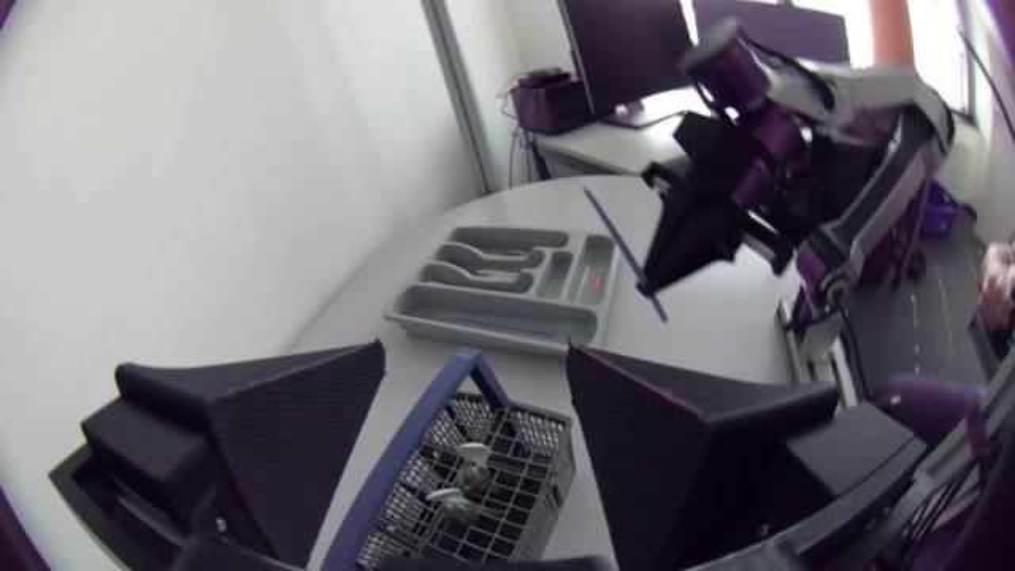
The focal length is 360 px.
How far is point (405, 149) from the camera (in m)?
1.045
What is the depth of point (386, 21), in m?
0.912
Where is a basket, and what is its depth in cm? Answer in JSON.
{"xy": [397, 525], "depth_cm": 23.5}
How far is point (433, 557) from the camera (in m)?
0.208
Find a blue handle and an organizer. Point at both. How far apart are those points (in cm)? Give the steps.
Blue handle: pixel (467, 365), depth ≈ 25.7 cm
Organizer: pixel (541, 303), depth ≈ 54.1 cm
Gap in the image plane ≈ 9.4 cm
Depth gap = 54.1 - 25.7 = 28.4 cm
Total distance = √(gap in the image plane² + depth gap²) = √(9.4² + 28.4²) = 29.9 cm
